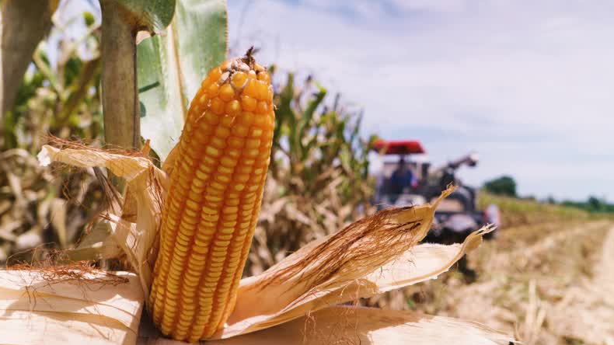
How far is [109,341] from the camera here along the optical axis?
0.89 metres

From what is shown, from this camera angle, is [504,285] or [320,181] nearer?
[320,181]

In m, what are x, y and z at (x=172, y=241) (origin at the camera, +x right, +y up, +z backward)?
(-0.23, -0.12, -0.87)

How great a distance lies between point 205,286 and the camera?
2.80 ft

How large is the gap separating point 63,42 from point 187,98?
2.30 metres

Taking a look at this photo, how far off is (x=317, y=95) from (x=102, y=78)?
2975mm

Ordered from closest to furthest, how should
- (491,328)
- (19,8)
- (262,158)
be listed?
(262,158) → (491,328) → (19,8)

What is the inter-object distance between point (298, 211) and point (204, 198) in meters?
2.50

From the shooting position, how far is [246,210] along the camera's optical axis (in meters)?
0.86

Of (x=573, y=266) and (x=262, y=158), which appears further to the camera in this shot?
(x=573, y=266)

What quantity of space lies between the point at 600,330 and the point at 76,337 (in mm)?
5873

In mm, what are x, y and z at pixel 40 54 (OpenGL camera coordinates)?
(-1389, 618, -2694)

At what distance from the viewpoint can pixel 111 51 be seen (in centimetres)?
89

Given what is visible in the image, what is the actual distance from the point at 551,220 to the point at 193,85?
118 ft

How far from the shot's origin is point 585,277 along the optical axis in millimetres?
10599

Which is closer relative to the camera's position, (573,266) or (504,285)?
(504,285)

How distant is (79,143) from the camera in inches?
37.0

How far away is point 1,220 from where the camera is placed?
2706mm

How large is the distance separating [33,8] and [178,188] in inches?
29.5

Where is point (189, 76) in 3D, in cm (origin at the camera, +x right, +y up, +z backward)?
(-25, 20, -108)

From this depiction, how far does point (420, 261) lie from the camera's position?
1014 mm

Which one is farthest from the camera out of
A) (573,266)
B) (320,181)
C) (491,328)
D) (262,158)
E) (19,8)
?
(573,266)

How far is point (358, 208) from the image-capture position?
508 cm
